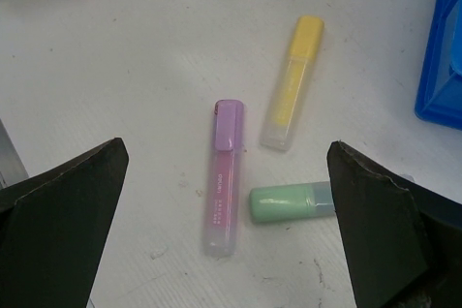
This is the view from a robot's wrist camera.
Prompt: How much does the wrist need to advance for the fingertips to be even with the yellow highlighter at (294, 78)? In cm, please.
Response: roughly 12.9 cm

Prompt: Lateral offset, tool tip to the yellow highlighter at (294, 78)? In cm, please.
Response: right 4.7 cm

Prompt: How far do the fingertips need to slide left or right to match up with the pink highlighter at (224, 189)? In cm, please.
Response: left 0.7 cm

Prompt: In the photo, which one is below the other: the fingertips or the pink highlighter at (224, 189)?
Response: the pink highlighter at (224, 189)

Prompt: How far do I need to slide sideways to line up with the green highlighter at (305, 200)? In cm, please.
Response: right 5.0 cm

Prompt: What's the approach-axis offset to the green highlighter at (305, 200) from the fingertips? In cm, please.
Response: roughly 3.7 cm

